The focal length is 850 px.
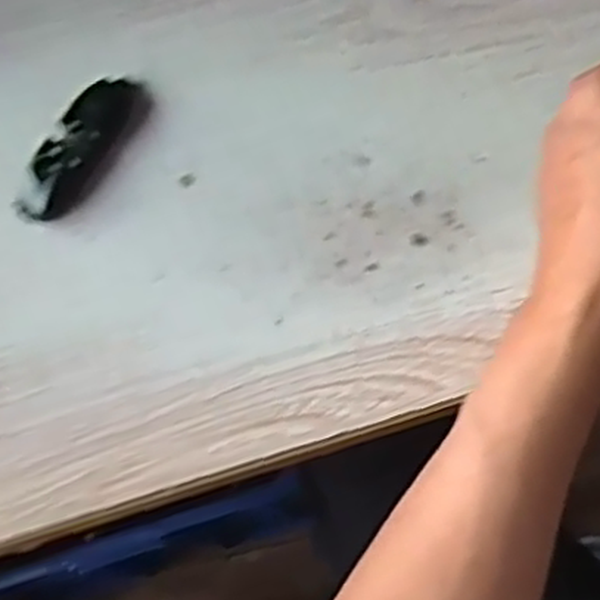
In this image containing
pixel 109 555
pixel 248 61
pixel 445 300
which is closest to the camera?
pixel 445 300

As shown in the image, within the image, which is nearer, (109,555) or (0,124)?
(0,124)

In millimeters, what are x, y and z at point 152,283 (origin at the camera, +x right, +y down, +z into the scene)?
(-67, -6, 406)

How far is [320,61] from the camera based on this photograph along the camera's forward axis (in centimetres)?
42.8

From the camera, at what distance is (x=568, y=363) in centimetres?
29.3

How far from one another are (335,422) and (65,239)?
0.154m

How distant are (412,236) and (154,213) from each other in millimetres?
122

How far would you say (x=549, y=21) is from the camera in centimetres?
42.1

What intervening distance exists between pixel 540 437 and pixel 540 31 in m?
0.218

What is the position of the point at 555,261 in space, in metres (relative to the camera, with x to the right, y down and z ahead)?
(0.094, -0.014, 0.311)

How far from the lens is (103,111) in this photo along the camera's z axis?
42.6 centimetres

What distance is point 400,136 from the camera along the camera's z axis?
413 mm

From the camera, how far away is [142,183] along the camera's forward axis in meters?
0.420

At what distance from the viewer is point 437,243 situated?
39.3 centimetres

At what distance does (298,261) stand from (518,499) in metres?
0.157

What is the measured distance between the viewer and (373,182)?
40.5 cm

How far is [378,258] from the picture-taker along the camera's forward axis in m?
0.395

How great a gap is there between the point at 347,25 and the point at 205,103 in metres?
0.079

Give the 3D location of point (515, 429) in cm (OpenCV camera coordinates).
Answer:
(7.7, 4.6, 29.6)

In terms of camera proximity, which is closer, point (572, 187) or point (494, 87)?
point (572, 187)

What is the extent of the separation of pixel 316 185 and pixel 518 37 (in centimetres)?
12.3

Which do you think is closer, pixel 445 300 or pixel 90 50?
pixel 445 300

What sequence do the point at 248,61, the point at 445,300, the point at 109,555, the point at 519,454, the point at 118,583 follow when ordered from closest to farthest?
the point at 519,454 → the point at 445,300 → the point at 248,61 → the point at 109,555 → the point at 118,583
